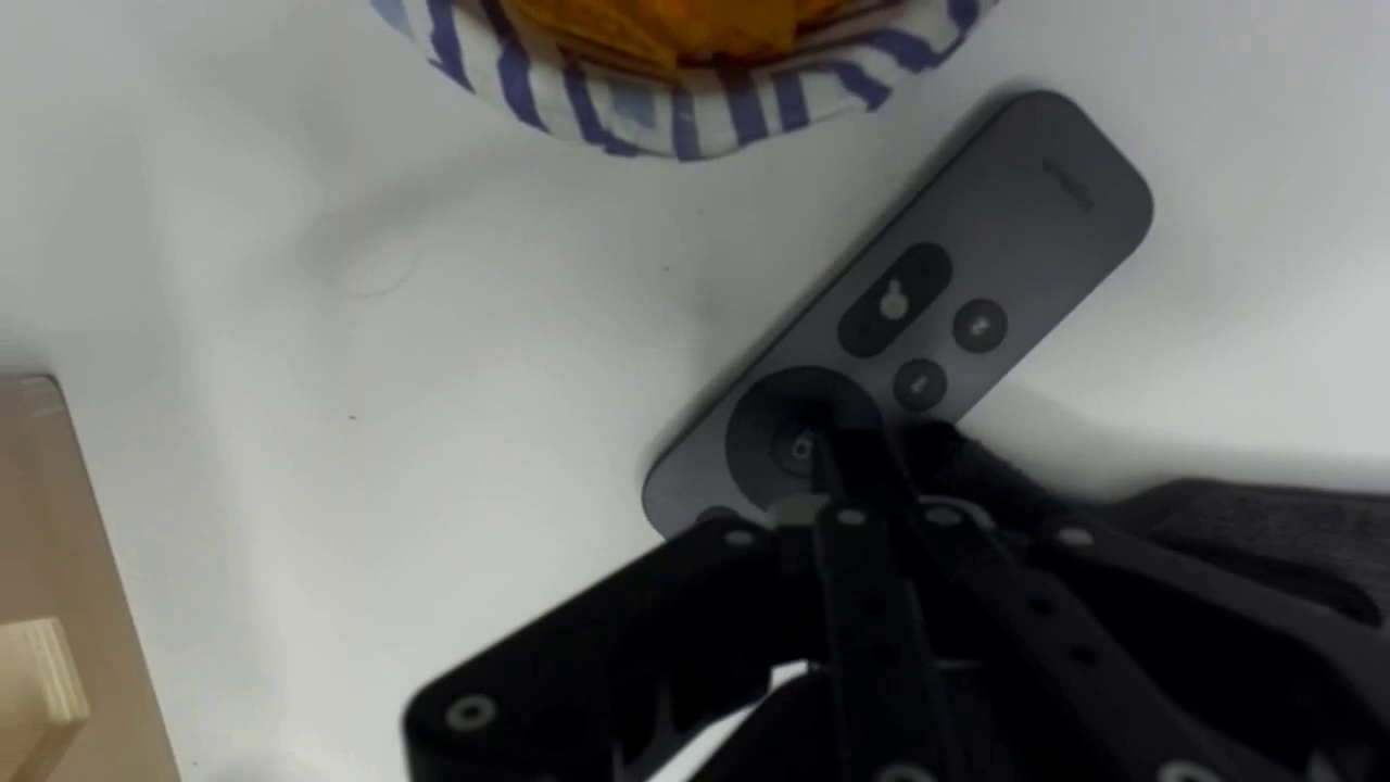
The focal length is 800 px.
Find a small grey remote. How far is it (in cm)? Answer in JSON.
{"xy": [1043, 185], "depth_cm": 18.7}
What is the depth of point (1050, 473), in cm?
20.6
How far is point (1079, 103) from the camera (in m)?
0.187
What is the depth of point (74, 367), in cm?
19.7
